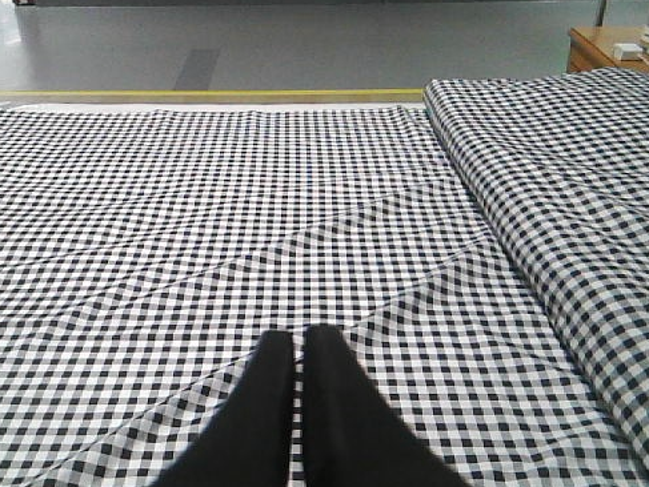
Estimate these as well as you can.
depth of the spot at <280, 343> Approximately 114 millimeters.
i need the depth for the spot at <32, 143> Somewhere near 1288 millimeters.
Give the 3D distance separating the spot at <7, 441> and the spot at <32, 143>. 790 millimeters
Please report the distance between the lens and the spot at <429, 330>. It's roughly 813 millimeters from the lens.
